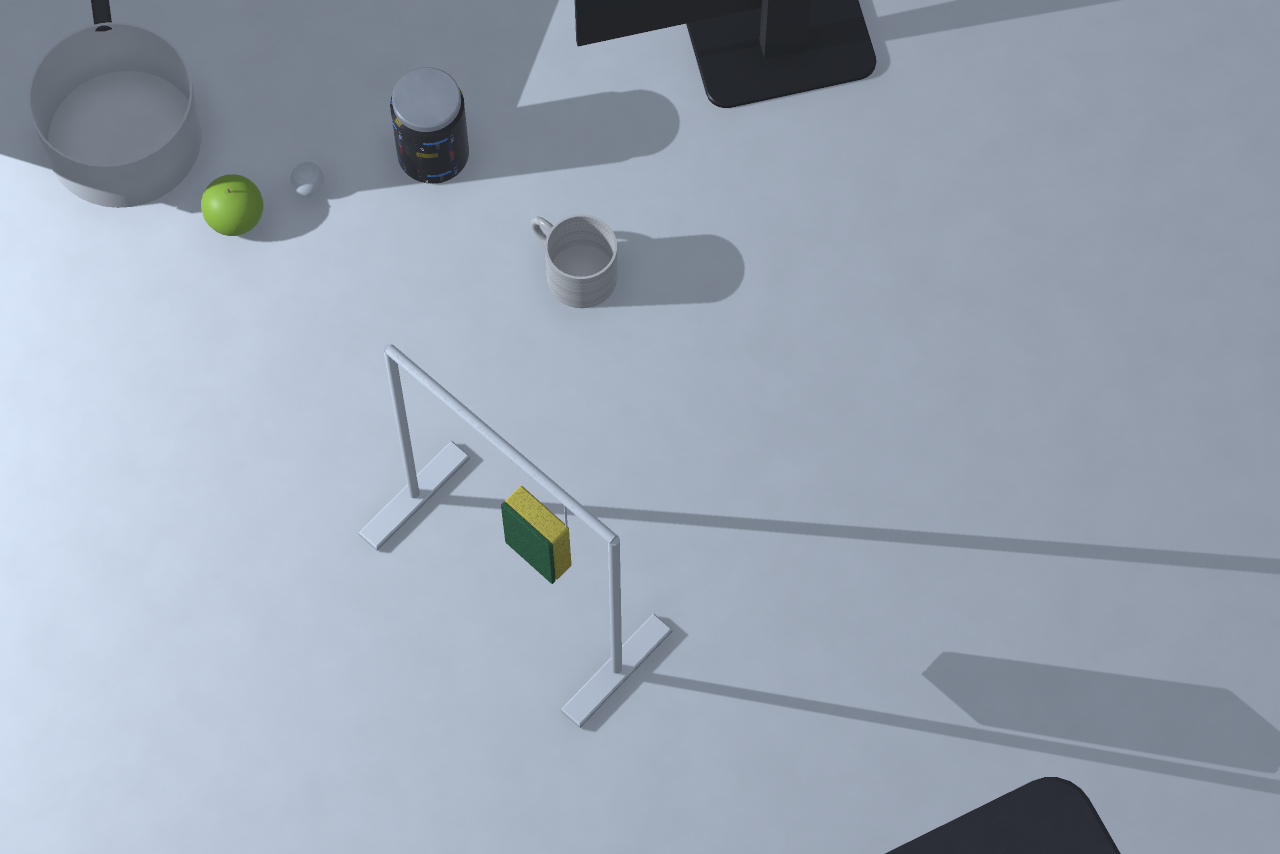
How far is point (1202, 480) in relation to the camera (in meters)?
3.913

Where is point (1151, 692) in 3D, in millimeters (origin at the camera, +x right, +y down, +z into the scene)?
(594, 308, 3809)

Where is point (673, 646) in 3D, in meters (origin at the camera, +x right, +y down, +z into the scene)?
(0.039, 0.257, 3.832)

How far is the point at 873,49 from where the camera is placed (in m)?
4.133

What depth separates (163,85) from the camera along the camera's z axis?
162.15 inches

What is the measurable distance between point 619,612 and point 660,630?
21.6cm

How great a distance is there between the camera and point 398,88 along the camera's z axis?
395.4 centimetres

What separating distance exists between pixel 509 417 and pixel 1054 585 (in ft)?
2.231

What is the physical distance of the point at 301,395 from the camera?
3.957 metres

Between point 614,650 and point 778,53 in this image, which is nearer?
point 614,650

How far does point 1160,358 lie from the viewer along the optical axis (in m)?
3.975

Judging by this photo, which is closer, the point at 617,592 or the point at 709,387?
the point at 617,592

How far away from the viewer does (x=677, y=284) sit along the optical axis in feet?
13.170

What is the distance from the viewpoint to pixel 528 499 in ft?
11.590

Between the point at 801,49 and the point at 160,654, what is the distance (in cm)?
110.5

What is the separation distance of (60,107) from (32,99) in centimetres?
10.8

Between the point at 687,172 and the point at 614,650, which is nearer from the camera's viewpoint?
the point at 614,650
